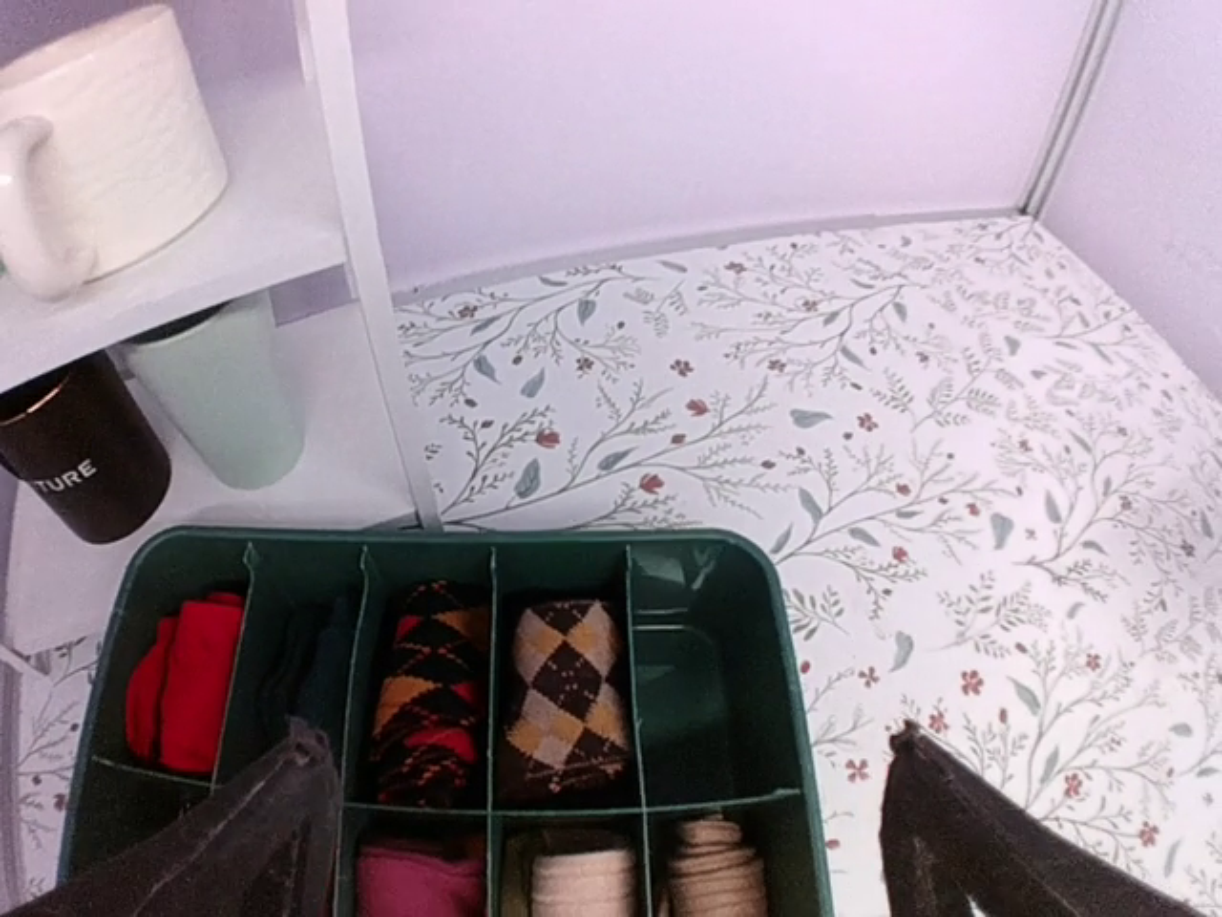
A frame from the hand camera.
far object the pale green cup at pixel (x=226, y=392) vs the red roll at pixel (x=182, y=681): pale green cup
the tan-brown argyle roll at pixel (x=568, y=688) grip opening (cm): 5
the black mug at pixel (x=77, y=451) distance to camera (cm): 26
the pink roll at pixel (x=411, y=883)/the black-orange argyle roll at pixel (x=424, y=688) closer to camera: pink roll
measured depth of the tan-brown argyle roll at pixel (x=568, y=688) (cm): 26
